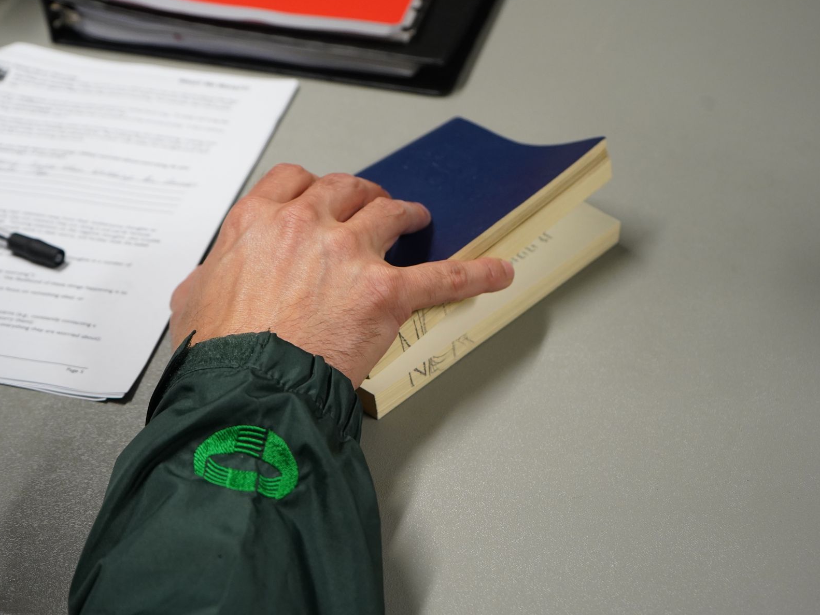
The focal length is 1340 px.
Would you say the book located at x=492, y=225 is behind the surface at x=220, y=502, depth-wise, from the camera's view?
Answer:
Yes
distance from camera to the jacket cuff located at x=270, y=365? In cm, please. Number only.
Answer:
63.3
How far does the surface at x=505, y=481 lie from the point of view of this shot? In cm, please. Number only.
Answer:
67.4
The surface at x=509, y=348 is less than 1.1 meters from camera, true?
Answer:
Yes
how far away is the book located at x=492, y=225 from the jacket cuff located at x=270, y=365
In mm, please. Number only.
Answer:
156
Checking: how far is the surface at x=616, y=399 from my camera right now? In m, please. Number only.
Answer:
0.705
